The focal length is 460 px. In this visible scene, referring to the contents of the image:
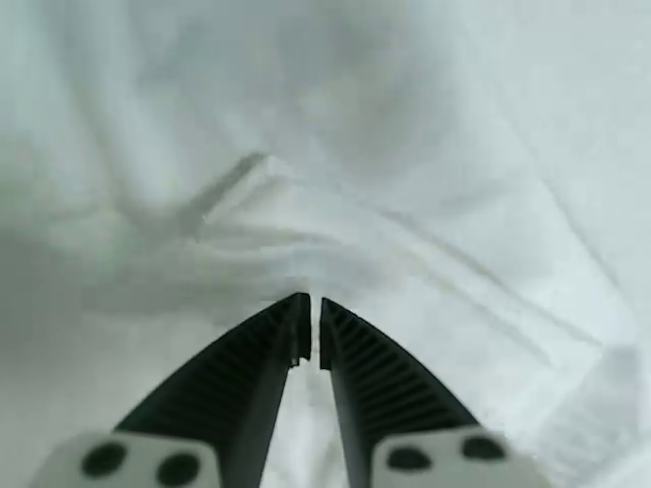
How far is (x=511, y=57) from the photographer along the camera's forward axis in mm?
130

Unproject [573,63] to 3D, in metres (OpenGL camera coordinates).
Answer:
(0.067, 0.051, -0.131)

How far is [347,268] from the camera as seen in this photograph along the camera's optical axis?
143 mm

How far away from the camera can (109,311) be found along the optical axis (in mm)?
143

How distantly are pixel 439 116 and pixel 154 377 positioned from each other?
122 mm

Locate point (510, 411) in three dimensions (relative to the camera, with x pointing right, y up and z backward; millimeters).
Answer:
(60, -57, -158)

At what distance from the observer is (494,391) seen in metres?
0.156

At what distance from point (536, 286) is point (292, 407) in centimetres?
9.0

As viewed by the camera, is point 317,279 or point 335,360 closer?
point 335,360

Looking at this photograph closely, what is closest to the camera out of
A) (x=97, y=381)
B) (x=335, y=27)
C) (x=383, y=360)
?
(x=383, y=360)

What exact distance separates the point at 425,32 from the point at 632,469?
6.63 inches

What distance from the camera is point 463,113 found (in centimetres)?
13.3

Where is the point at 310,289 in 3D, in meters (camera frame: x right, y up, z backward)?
(-0.008, -0.014, -0.145)

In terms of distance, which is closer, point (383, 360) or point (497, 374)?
point (383, 360)

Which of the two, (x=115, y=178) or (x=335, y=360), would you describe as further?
(x=115, y=178)

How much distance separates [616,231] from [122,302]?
0.156m

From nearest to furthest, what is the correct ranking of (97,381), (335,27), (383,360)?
(383,360) < (335,27) < (97,381)

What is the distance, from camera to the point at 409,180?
137 millimetres

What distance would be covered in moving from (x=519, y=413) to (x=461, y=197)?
3.11 inches

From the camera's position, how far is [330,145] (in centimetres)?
13.4

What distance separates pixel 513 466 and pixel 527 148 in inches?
3.71

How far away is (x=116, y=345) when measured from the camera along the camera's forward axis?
14.6 cm

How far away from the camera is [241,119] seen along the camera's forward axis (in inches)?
5.16
